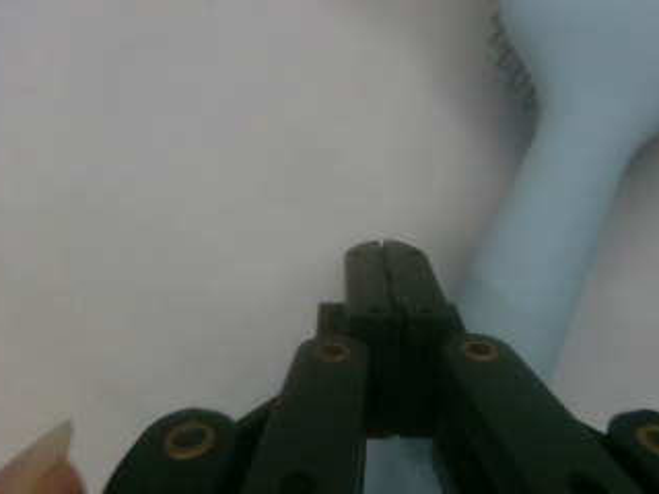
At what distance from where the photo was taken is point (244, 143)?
14.1cm

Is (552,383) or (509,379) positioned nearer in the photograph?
(509,379)

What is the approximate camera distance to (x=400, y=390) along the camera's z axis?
0.076 meters

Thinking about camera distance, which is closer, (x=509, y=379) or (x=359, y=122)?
(x=509, y=379)

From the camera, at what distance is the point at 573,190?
0.106m

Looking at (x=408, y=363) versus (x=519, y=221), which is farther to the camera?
(x=519, y=221)

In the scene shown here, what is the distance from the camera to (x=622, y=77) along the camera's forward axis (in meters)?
0.099

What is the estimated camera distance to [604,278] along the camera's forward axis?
118mm

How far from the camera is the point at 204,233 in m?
0.136

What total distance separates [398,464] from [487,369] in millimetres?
31

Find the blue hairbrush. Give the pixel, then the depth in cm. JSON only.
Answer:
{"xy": [563, 217], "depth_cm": 10.7}

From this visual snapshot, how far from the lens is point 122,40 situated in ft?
0.511

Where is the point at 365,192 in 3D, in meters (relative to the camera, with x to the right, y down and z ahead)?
(0.011, -0.016, 0.132)

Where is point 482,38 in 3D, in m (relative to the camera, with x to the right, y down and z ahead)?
(0.048, -0.065, 0.138)

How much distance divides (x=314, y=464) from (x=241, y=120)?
117mm

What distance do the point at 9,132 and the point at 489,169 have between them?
0.158 m

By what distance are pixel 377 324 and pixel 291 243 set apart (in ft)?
0.198

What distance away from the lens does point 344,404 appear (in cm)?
5.9
